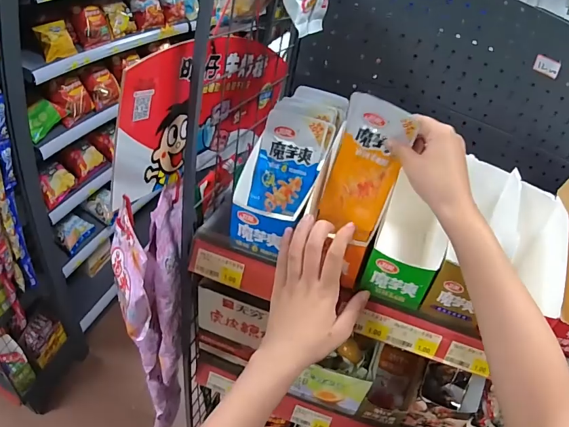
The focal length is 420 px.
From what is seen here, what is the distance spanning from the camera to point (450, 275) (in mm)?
400

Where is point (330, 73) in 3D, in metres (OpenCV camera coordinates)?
(0.069, -0.220, 0.625)

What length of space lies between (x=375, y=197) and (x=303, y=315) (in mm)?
164

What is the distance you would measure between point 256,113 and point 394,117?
9.00 inches

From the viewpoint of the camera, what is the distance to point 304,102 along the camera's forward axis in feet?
1.612

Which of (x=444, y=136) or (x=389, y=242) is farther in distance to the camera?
(x=389, y=242)

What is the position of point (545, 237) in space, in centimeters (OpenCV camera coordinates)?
(33.1, 2.0, 45.6)

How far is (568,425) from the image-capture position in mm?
247

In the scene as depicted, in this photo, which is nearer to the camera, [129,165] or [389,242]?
[129,165]

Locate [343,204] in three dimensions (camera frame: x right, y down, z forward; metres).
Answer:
(0.068, -0.011, 0.480)

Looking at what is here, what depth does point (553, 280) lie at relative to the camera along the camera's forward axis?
409 millimetres

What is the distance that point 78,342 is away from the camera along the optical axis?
1552mm

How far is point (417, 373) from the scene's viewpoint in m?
0.607

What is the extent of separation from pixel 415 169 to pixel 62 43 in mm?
1176

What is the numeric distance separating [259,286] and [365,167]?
7.08 inches

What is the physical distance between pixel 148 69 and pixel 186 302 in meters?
0.338

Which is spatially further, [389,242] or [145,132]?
[389,242]

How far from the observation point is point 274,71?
585mm

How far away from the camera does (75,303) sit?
151.9cm

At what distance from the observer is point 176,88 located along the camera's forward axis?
393mm

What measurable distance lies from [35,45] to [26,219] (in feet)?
1.725
